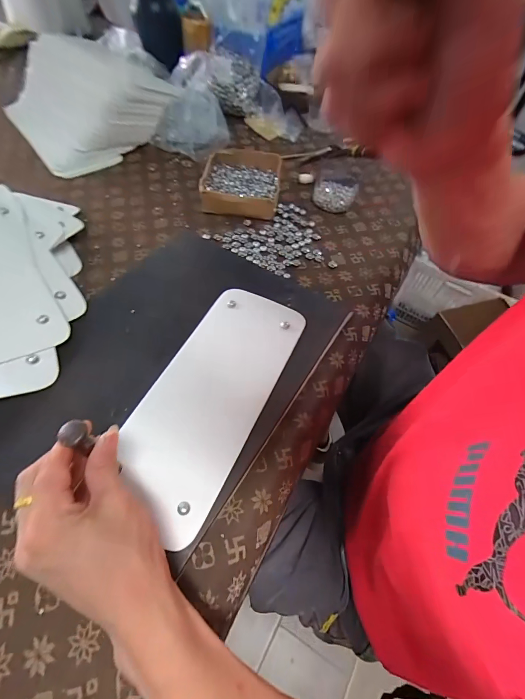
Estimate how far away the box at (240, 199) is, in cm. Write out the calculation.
Edge pixels: (199, 184), (279, 184)
Physical size ≈ 14.1 cm
Size in pixels = 279 - 199 = 80 px
Focal length ≈ 330 px
Distance = focal length × physical size / size in pixels = 330 × 14.1 / 80 = 58.2 cm
